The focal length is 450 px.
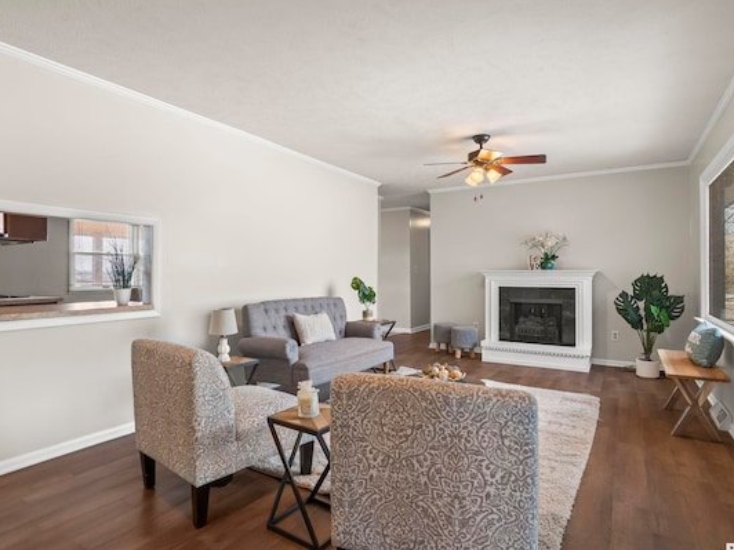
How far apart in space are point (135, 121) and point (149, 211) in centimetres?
71

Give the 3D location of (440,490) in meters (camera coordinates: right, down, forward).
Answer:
(0.25, 0.75, 1.58)

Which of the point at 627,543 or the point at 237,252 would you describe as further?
the point at 237,252

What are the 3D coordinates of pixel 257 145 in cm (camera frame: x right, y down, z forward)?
(-116, -136, 469)

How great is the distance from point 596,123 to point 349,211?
3177 millimetres

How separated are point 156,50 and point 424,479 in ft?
9.39

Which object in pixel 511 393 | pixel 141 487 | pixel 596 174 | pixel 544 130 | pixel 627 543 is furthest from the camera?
pixel 596 174

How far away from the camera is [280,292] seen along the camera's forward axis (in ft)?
16.8

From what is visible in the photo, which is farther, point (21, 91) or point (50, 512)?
point (21, 91)

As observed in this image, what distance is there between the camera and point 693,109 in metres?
3.95

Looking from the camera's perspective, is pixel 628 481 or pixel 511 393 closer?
pixel 511 393

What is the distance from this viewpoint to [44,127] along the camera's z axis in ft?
9.69

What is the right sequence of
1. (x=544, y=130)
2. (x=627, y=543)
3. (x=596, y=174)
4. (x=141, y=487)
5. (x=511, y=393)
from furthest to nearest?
1. (x=596, y=174)
2. (x=544, y=130)
3. (x=141, y=487)
4. (x=627, y=543)
5. (x=511, y=393)

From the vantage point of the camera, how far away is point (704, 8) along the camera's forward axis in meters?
2.44

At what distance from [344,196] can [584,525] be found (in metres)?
4.72

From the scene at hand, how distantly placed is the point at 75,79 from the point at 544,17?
3.08m

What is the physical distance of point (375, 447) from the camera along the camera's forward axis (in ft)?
5.47

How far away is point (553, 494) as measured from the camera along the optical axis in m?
2.62

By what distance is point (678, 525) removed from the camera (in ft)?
7.66

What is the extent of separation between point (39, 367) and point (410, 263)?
712cm

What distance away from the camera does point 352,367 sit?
4.42m

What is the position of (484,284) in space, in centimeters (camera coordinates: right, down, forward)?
(178, 15, 693)

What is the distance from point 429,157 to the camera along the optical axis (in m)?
5.43
